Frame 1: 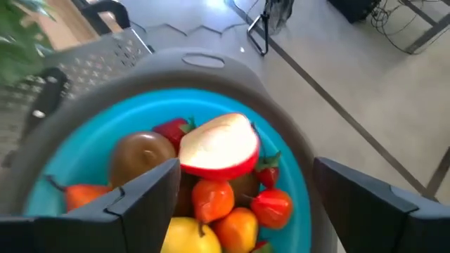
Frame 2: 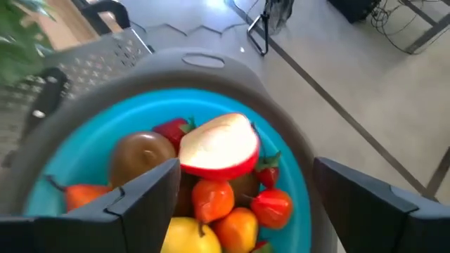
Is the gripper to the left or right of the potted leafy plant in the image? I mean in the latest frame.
right
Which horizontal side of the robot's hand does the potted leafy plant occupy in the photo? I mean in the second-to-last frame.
left
